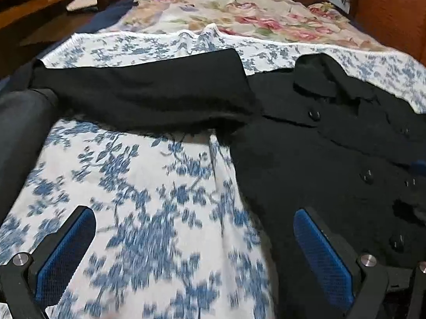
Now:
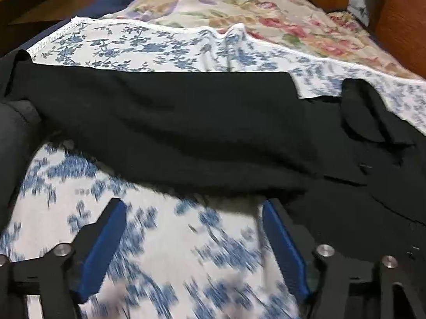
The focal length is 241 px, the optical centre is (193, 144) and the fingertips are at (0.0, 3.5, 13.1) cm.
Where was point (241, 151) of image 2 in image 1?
[197, 103]
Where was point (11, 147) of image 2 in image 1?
[39, 117]
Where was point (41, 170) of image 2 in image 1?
[59, 131]
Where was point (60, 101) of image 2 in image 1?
[71, 87]
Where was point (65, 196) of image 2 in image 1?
[77, 143]
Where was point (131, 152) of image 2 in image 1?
[122, 113]
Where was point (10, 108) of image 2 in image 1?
[36, 92]
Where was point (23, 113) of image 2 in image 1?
[46, 95]
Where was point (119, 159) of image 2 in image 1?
[115, 119]
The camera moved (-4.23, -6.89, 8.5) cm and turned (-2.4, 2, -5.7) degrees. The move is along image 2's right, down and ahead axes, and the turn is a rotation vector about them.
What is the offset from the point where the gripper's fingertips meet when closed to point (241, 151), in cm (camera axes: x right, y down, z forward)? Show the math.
Same point in image 1: (197, 103)
Lens distortion: small
With the camera's turn undone = (197, 103) rotated by (2.4, -2, 5.7) degrees = (193, 93)
Parallax in y = 93 − 151 = -58 px
Pixels from centre = 93 − 144 = -51 px
Depth = (focal length × move down − pixels from centre × move ahead) / parallax = (241 × (-6.89) − (-51) × 8.5) / (-58) = (-1660.49 − (-433.5)) / (-58) = -1226.99 / (-58) = 21.2 cm
Right of the camera = (x − centre x) × depth / focal length = (241 − 193) × 21.2 / 241 = 4.2 cm
Down from the camera = (y − centre y) × depth / focal length = (151 − 144) × 21.2 / 241 = 0.6 cm
Offset = (right, down, depth) − fingertips = (4.2, 0.6, 21.2) − (0.0, 3.5, 13.1) = (4.2, -2.9, 8.1) cm
Between the fingers? no
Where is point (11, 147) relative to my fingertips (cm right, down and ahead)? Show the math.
Same point in image 1: (39, 117)
Lens distortion: too large to triangulate
Depth ≈ 16.1 cm
Right of the camera ≈ -15.3 cm
Down from the camera ≈ 0.2 cm
Offset = (right, down, depth) − fingertips = (-15.3, 0.2, 16.1) − (0.0, 3.5, 13.1) = (-15.3, -3.3, 3.0) cm
Between the fingers? no
